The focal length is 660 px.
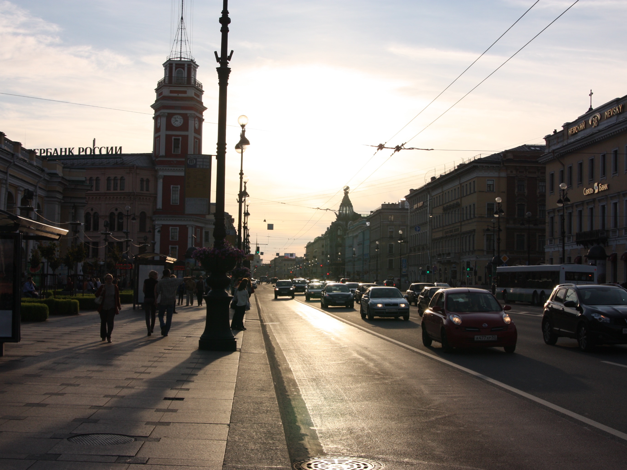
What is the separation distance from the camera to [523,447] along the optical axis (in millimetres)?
6532

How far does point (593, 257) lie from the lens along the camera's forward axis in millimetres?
54334

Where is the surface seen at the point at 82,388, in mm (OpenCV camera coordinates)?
(-3138, 2091, 8962)

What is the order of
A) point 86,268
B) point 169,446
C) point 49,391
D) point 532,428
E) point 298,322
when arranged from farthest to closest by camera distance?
point 86,268 → point 298,322 → point 49,391 → point 532,428 → point 169,446

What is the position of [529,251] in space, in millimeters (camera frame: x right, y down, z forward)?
(24210, 1809, 73323)

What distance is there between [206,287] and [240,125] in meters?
26.5

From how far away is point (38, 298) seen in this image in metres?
28.5

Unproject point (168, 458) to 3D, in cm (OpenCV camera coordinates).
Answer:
(-126, 195, 574)

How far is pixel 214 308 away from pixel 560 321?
8602 millimetres

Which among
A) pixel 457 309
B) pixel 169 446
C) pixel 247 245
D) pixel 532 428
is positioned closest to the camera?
pixel 169 446

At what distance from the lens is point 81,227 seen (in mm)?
61876

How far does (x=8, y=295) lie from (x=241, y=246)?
35.9 metres

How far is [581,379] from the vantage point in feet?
35.6

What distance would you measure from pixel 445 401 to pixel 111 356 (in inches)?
267

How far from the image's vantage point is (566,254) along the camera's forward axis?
208 ft

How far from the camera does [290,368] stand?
13.0m

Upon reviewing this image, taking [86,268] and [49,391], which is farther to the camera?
[86,268]

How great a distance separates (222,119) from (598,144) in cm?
5102

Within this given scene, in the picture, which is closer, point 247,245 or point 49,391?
point 49,391

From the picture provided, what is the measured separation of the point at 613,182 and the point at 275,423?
55149mm

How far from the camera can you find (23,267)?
44030mm

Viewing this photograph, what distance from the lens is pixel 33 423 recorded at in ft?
22.4
